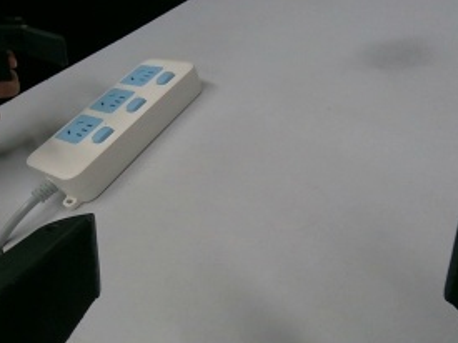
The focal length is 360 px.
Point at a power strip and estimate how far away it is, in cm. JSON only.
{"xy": [115, 124], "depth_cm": 30.5}
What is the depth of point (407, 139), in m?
0.234
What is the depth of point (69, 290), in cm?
8.0
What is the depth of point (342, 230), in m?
0.202
